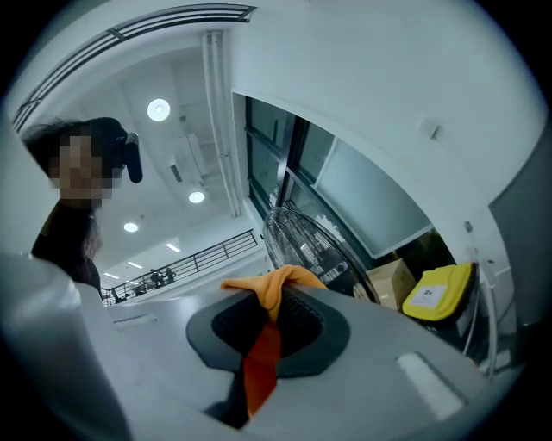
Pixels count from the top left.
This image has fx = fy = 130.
Report the point-to-point distance between point [191, 177] and point [310, 126]. Give it in m. Approximately 3.97 m.
Tell me how far into the scene point [172, 208] sits, measured from the camera. Give it in m. Approximately 4.19 m.
How far off is point [308, 212] from whoever took this picture, in m? Approximately 2.17 m.
Length of the straight line joining point [308, 212] and point [222, 248], in m? Approximately 3.83 m.
Compare the depth of point [310, 126] and point [184, 278]; which is closer to the camera? Point [310, 126].
